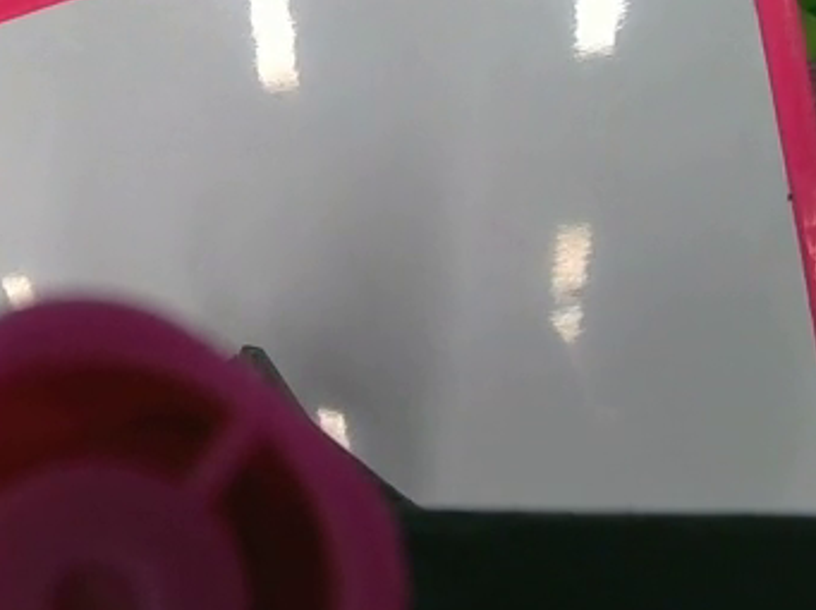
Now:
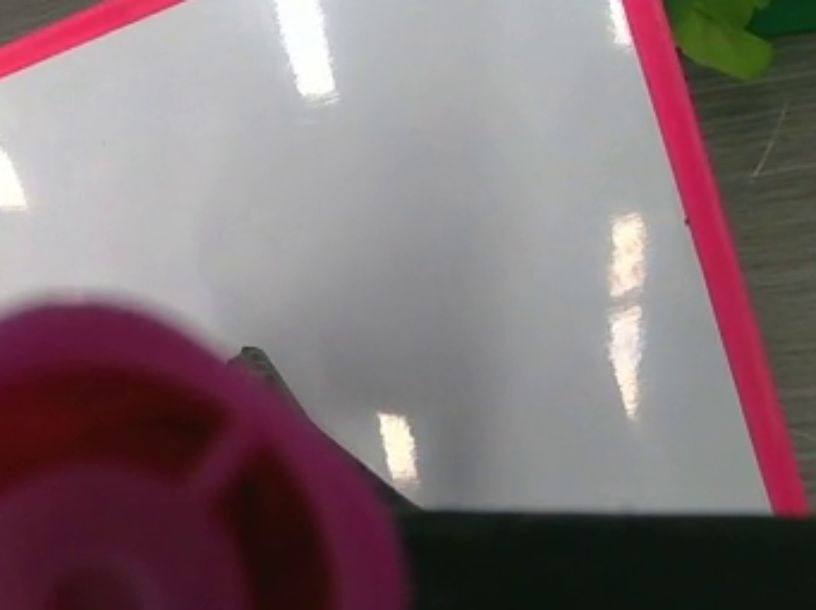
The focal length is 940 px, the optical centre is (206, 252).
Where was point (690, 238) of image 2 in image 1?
[788, 212]
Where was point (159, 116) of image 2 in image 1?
[235, 50]
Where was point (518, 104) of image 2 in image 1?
[623, 61]
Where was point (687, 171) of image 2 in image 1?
[793, 142]
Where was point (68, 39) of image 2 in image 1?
out of view
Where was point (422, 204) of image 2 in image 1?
[511, 162]
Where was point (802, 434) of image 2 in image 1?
out of view
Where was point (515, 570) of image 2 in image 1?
on the gripper
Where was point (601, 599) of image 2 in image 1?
on the gripper
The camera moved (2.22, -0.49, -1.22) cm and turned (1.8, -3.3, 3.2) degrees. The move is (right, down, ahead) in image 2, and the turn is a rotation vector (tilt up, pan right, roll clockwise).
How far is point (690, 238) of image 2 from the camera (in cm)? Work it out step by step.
In image 1: (788, 212)
Lens distortion: small
With the camera's turn undone = (788, 212) rotated by (-1.8, 3.3, -3.2) degrees = (862, 205)
Disparity in x = 862 - 690 = 172 px
Pixels from centre = 862 - 206 = 656 px
Depth = (focal length * move right - pixels from centre * move ahead) / disparity = (940 * 2.22 - 656 * (-1.22)) / 172 = (2086.8 - (-800.32)) / 172 = 2887.12 / 172 = 16.8 cm
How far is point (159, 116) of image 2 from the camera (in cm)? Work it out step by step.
In image 1: (235, 50)
Lens distortion: small
With the camera's turn undone = (235, 50) rotated by (-1.8, 3.3, -3.2) degrees = (278, 77)
Disparity in x = 278 - 159 = 119 px
Pixels from centre = 278 - 206 = 72 px
Depth = (focal length * move right - pixels from centre * move ahead) / disparity = (940 * 2.22 - 72 * (-1.22)) / 119 = (2086.8 - (-87.84)) / 119 = 2174.64 / 119 = 18.3 cm
